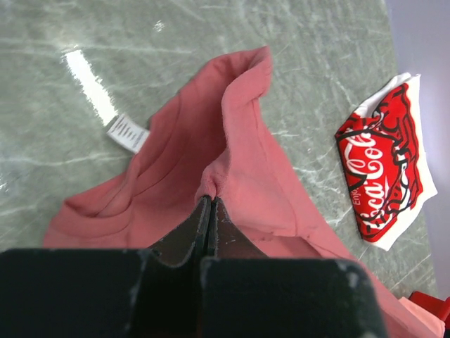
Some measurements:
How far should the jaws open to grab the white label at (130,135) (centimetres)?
~3.2 centimetres
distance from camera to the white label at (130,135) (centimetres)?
~26.2 centimetres
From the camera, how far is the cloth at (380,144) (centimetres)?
~44.6 centimetres
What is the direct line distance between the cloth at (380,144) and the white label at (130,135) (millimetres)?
~391 millimetres
